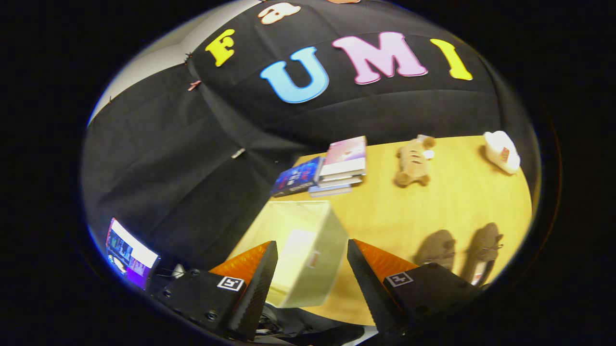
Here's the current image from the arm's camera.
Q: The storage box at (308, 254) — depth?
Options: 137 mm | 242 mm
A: 242 mm
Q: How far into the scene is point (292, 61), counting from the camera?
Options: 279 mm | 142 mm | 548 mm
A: 548 mm
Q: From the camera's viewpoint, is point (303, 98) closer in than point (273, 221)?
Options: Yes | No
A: No
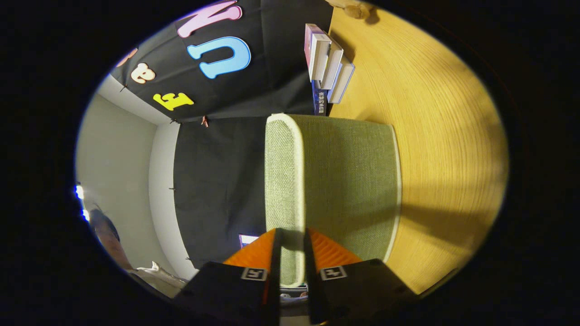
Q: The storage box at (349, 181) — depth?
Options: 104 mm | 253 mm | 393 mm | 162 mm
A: 162 mm
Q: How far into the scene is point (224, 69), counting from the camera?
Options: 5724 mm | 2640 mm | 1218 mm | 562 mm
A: 562 mm
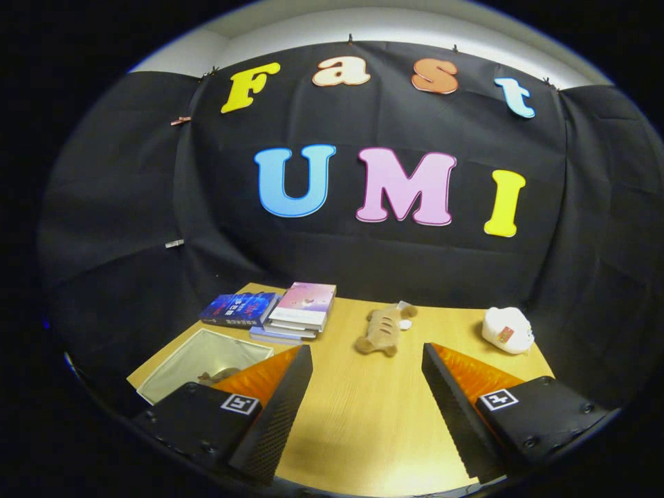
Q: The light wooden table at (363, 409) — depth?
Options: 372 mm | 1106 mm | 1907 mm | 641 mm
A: 372 mm
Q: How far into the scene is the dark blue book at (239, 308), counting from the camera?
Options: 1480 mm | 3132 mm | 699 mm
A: 699 mm
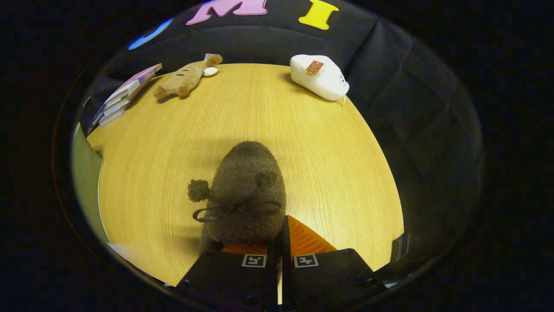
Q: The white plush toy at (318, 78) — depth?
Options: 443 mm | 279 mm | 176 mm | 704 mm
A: 279 mm
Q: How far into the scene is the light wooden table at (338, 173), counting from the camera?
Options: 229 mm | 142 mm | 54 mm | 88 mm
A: 229 mm
